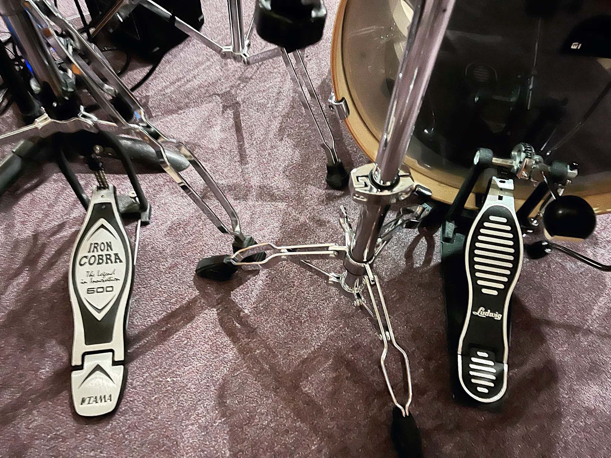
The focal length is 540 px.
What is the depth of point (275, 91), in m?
1.053
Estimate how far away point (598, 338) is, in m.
0.763
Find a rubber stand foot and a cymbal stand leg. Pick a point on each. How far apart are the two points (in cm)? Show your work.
Rubber stand foot: at (215, 268), depth ≈ 76.8 cm
Cymbal stand leg: at (314, 117), depth ≈ 89.0 cm
Gap across the image ≈ 28.0 cm
Depth gap = 89.0 - 76.8 = 12.2 cm
Distance = √(gap across the image² + depth gap²) = √(28.0² + 12.2²) = 30.5 cm
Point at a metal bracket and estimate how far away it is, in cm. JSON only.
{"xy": [376, 192], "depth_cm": 52.1}
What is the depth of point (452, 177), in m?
0.823
